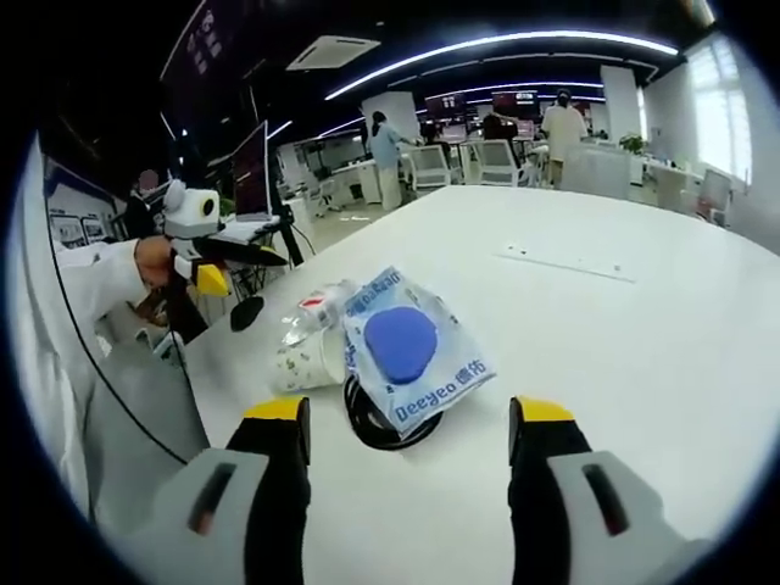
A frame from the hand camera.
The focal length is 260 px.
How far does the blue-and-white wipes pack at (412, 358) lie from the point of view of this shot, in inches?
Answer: The blue-and-white wipes pack at (412, 358) sits about 10.0 in away.
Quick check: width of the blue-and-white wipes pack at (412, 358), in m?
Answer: That'd be about 0.124 m.
